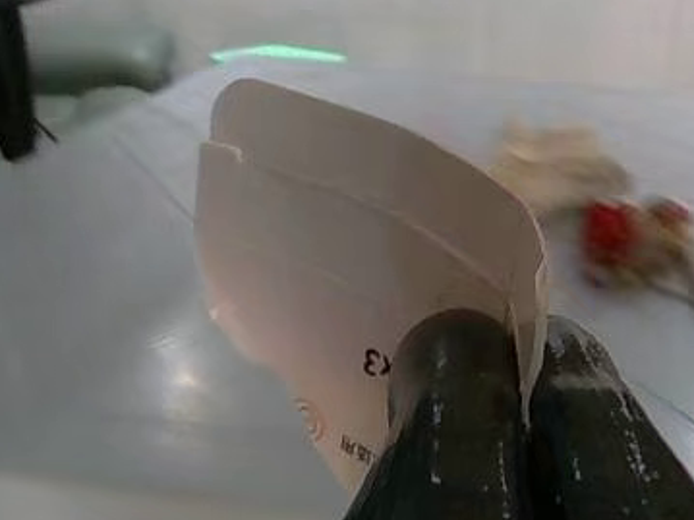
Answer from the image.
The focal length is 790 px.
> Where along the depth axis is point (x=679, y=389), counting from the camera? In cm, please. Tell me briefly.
Depth: 32 cm.
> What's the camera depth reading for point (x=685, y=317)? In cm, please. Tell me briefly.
38 cm.
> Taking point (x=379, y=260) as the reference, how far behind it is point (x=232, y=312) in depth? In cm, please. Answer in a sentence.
That's about 3 cm.
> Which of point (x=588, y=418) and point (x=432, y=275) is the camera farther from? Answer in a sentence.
Point (x=432, y=275) is further.
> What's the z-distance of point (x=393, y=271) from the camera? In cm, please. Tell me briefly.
Around 11 cm.
